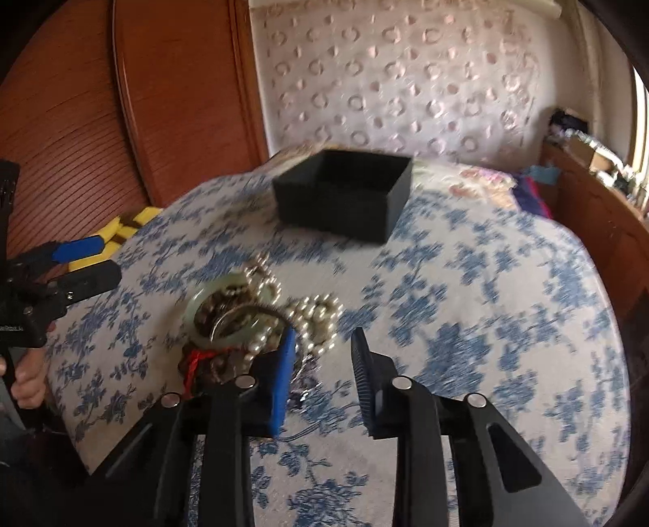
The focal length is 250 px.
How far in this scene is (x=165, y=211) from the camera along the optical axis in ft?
1.26

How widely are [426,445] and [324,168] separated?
34.1cm

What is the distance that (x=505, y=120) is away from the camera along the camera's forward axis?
127.4cm

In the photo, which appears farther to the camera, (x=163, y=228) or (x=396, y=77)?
(x=396, y=77)

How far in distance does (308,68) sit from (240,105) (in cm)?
101.7

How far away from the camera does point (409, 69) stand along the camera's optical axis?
1.35 meters

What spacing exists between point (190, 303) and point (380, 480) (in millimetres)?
185

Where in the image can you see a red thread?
[191, 370]

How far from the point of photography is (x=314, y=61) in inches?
60.07

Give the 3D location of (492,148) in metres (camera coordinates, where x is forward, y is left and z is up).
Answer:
(1.486, -1.361, 1.012)

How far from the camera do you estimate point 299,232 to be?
274mm

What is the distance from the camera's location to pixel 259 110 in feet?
6.29

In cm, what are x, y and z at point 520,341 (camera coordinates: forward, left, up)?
(14.4, -15.2, -5.3)

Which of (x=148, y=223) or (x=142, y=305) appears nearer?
(x=142, y=305)

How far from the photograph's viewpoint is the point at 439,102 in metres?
1.45

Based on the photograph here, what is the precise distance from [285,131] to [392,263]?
232.3 cm

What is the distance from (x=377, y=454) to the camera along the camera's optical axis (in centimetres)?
11.0

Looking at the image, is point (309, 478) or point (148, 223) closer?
point (309, 478)
